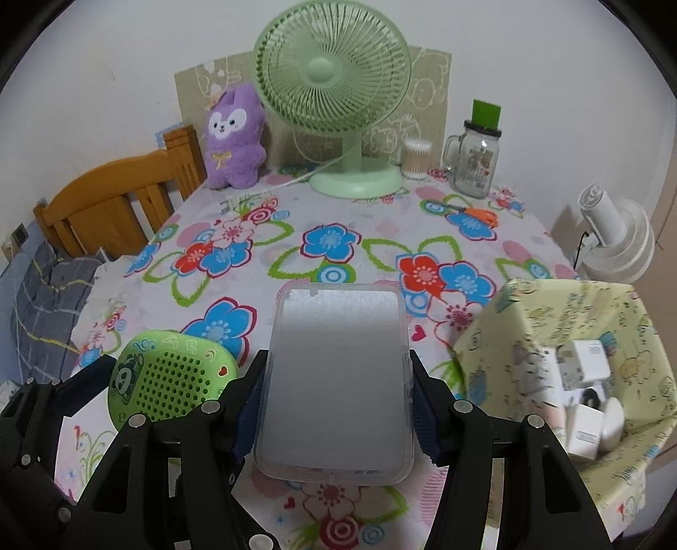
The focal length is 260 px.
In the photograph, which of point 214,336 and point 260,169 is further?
point 260,169

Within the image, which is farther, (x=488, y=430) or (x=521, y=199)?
(x=521, y=199)

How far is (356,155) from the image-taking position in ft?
1.358

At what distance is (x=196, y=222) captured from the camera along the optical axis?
1.269 feet

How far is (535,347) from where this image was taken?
0.339 ft

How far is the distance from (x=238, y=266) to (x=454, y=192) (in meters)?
0.397

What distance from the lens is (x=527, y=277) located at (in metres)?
0.275

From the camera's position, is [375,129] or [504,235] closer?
[504,235]

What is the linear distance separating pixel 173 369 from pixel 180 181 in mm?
574

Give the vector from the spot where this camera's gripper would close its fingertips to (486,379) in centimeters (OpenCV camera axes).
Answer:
(10.1, 2.5, 2.0)

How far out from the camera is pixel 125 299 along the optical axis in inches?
10.65

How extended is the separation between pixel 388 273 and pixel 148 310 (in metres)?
0.291

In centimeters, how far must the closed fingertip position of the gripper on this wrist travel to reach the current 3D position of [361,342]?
3.4

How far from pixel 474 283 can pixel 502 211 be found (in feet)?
0.755

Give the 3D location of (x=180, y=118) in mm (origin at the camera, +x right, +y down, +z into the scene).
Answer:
(-367, -401, 429)

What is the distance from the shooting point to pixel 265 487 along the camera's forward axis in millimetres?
143

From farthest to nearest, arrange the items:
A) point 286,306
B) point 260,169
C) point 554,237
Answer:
point 554,237 > point 260,169 > point 286,306

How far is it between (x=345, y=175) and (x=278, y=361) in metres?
0.403

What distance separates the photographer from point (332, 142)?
1.640 feet

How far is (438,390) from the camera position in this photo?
8.2cm

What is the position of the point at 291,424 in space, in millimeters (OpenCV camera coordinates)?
(-16, 48, 83)

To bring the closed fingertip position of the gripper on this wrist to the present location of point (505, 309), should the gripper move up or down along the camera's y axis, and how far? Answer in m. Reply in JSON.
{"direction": "up", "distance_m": 0.024}

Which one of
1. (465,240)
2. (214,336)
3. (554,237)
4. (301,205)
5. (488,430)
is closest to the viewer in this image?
(488,430)

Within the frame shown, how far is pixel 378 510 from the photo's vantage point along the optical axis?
130mm

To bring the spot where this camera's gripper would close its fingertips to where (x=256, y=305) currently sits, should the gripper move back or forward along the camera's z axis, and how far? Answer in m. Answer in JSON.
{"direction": "forward", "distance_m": 0.131}

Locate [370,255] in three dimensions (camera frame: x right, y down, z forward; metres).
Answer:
(0.040, -0.041, 0.307)

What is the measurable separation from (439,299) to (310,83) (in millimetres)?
301
